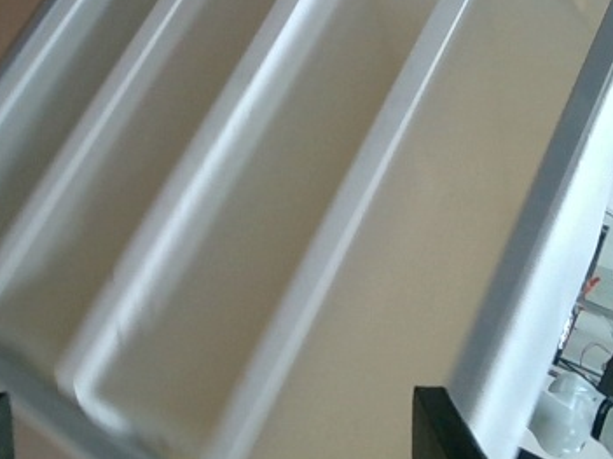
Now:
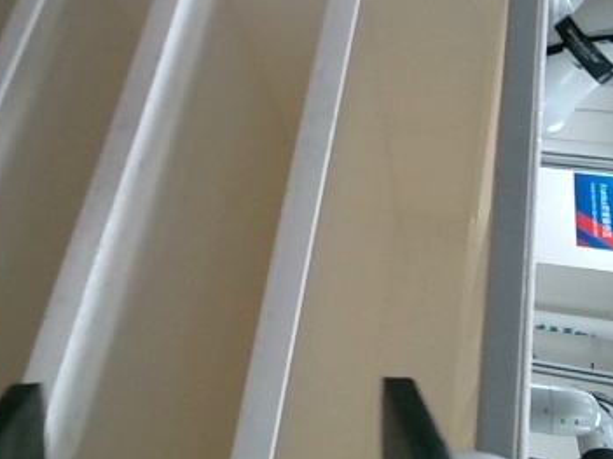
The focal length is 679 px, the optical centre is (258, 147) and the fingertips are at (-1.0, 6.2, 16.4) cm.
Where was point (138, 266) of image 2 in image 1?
[230, 195]
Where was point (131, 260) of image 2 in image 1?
[225, 189]
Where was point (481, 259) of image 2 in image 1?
[496, 258]
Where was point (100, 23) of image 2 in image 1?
out of view
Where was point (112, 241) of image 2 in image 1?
[213, 170]
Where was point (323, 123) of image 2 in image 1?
[401, 109]
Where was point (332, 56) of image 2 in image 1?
[426, 52]
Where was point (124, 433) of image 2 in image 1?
[192, 319]
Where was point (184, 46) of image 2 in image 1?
[311, 16]
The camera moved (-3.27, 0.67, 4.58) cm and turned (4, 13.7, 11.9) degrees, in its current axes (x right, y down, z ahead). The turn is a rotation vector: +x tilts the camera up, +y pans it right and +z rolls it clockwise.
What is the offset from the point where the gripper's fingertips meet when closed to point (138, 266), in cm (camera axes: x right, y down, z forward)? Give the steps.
In image 1: (230, 195)
Lens distortion: small
Corrected for the turn = (230, 195) rotated by (-4, -13.7, -11.9) degrees = (79, 268)
Disparity in x = 79 − 138 = -59 px
Pixels from centre = 79 − 258 = -179 px
Depth = (focal length × move right − pixels from centre × move ahead) ÷ disparity = (679 × (-3.27) − (-179) × 4.58) ÷ (-59) = (-2220.33 − (-819.82)) ÷ (-59) = -1400.51 ÷ (-59) = 23.7 cm
Right of the camera = (x − centre x) × depth ÷ focal length = (138 − 258) × 23.7 ÷ 679 = -4.2 cm
Down from the camera = (y − centre y) × depth ÷ focal length = (266 − 147) × 23.7 ÷ 679 = 4.2 cm
From the fingertips = (right, down, depth) − fingertips = (-4.2, 4.2, 23.7) − (-1.0, 6.2, 16.4) = (-3.2, -2.0, 7.3) cm
Between the fingers? no
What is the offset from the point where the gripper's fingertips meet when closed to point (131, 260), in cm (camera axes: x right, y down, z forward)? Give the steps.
In image 1: (225, 189)
Lens distortion: small
Corrected for the turn = (225, 189) rotated by (-4, -13.7, -11.9) degrees = (73, 263)
Disparity in x = 73 − 131 = -58 px
Pixels from centre = 73 − 258 = -185 px
Depth = (focal length × move right − pixels from centre × move ahead) ÷ disparity = (679 × (-3.27) − (-185) × 4.58) ÷ (-58) = (-2220.33 − (-847.3)) ÷ (-58) = -1373.03 ÷ (-58) = 23.7 cm
Right of the camera = (x − centre x) × depth ÷ focal length = (131 − 258) × 23.7 ÷ 679 = -4.4 cm
Down from the camera = (y − centre y) × depth ÷ focal length = (260 − 147) × 23.7 ÷ 679 = 3.9 cm
From the fingertips = (right, down, depth) − fingertips = (-4.4, 3.9, 23.7) − (-1.0, 6.2, 16.4) = (-3.4, -2.3, 7.3) cm
Between the fingers? no
